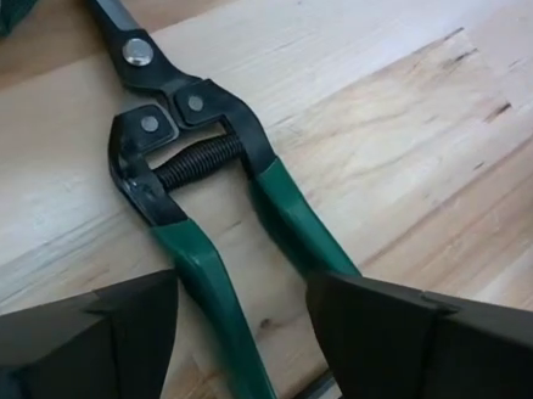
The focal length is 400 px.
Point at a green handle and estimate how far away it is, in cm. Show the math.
Pixel: (297, 230)
Opposite edges: (278, 246), (318, 217)
Apparent span = √((318 - 278)² + (246 - 217)²) = 49 px
Real span ≈ 1.5 cm
Distance = focal length · real span / apparent span = 400 · 1.5 / 49 = 12.2 cm
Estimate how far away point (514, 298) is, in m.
0.14
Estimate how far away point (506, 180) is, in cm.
15.4
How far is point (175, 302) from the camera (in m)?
0.10
